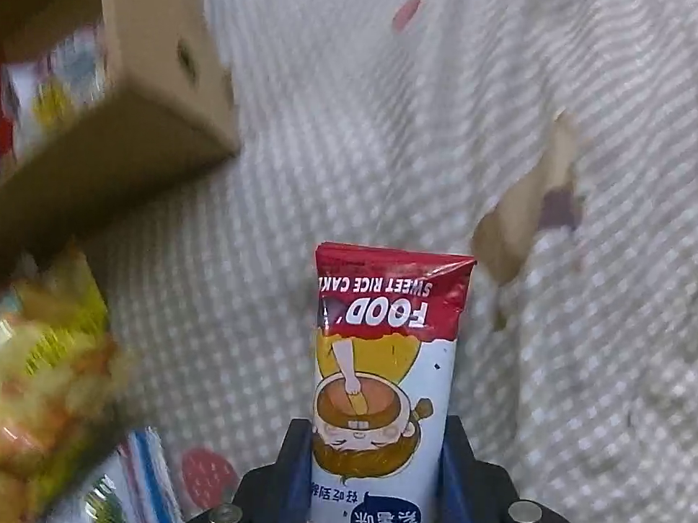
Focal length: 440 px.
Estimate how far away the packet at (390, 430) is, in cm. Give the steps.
Real size ≈ 3.3 cm
Edge pixels: (311, 422), (444, 436)
Size in pixels = √((444 - 311)² + (436 - 422)²) = 134 px
Distance from the camera = focal length × real size / size in pixels = 440 × 3.3 / 134 = 10.8 cm
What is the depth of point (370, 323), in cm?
10.7
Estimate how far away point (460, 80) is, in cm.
14.5
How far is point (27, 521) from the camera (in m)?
0.101
